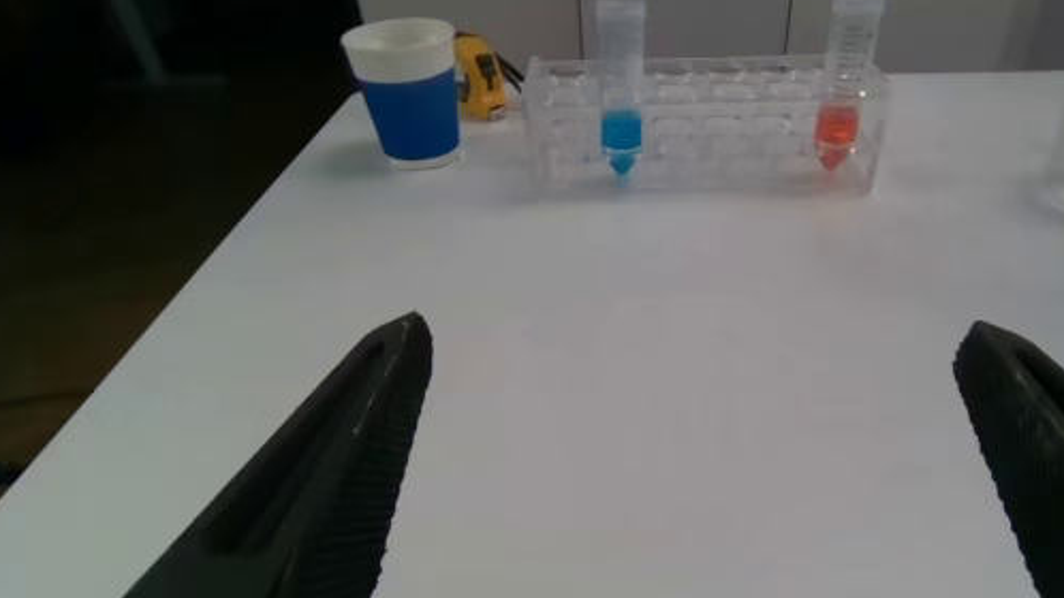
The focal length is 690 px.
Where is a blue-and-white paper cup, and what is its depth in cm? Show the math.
Pixel: (400, 54)
Endpoints: (364, 95), (456, 91)
Span in pixels = √((456 − 364)² + (95 − 91)²) = 92 px
Physical span ≈ 6.4 cm
Distance = focal length × physical span ÷ span in pixels = 690 × 6.4 ÷ 92 = 48.0 cm
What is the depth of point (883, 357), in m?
0.346
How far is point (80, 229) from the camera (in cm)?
202.7
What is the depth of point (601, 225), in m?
0.453
